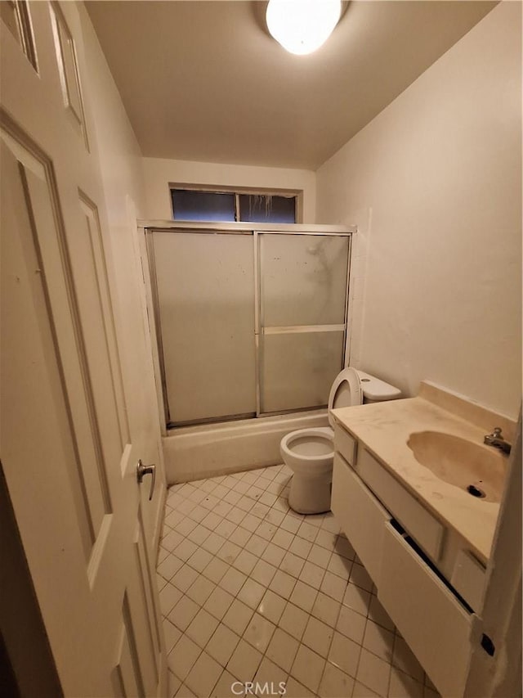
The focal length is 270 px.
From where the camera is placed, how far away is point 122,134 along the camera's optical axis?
138 centimetres

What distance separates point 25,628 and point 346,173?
7.98ft

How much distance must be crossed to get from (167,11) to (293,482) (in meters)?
2.25

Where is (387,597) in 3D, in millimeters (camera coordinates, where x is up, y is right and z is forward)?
(-904, 459, 975)

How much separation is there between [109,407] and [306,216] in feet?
7.96

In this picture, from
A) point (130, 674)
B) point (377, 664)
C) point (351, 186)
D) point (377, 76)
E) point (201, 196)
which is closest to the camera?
point (130, 674)

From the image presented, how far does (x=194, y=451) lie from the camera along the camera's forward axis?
6.45 feet

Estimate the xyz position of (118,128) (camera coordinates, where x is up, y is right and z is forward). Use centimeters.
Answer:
(109, -70, 132)

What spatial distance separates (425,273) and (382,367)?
63cm

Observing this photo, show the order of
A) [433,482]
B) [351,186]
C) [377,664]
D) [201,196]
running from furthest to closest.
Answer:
[201,196] > [351,186] > [377,664] > [433,482]

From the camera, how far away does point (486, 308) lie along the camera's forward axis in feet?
3.60

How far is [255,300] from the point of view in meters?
1.95

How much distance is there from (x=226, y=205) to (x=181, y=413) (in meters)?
1.85

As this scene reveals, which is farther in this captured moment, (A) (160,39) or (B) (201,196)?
(B) (201,196)

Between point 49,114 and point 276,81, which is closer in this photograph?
point 49,114

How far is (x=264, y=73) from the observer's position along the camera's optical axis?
4.17 ft

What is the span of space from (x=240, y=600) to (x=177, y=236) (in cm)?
201

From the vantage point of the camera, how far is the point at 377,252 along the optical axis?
1.72 m

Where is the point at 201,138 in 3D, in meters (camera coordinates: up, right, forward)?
(1.42, -0.41, 1.82)

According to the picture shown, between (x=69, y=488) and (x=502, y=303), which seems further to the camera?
(x=502, y=303)

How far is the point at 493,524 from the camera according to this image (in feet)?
2.31

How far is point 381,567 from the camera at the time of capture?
3.29 ft

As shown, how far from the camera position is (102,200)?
0.69 m
